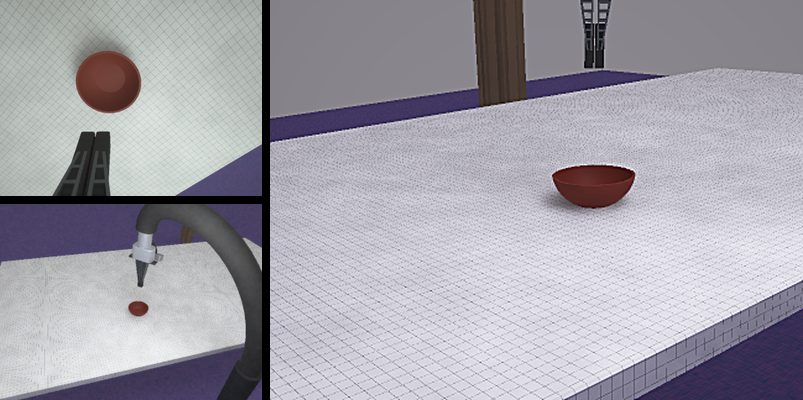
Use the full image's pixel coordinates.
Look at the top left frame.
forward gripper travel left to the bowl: 6 inches.
